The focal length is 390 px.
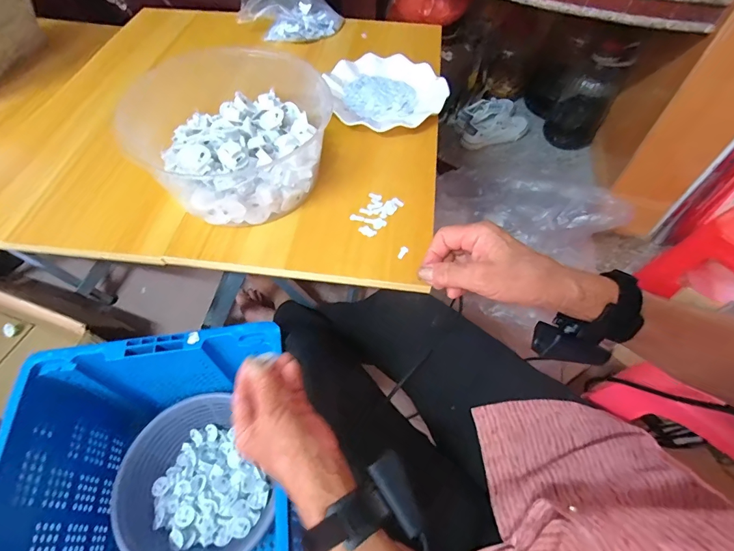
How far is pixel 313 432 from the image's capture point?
360mm

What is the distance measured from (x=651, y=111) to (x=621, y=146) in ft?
0.454

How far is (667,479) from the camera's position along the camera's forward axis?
1.194 ft

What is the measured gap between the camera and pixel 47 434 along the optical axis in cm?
61.6

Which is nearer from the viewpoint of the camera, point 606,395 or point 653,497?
point 653,497

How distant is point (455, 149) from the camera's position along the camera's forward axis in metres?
1.266

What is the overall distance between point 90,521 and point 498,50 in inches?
65.76

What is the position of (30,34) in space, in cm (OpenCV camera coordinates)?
(-64.7, -46.4, 75.2)

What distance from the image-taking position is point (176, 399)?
791mm

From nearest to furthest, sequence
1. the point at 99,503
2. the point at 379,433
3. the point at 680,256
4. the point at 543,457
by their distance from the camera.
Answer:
1. the point at 543,457
2. the point at 379,433
3. the point at 99,503
4. the point at 680,256

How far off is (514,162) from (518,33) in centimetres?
41.0

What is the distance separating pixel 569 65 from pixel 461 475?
54.04 inches

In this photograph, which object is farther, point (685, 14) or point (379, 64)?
point (685, 14)

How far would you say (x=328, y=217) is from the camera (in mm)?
466

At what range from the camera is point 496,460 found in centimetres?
43.7

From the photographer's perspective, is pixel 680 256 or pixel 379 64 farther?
pixel 680 256

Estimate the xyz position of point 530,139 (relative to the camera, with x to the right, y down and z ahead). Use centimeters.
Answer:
(56.6, -46.9, 135.0)

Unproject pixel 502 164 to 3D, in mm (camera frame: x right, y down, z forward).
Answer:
(450, -370, 1302)

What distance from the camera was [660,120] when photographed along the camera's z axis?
42.94 inches

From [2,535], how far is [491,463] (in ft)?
2.129

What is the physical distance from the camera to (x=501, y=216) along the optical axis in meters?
0.994

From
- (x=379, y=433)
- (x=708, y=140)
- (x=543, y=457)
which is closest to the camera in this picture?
(x=543, y=457)

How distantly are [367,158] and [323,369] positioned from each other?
0.967ft
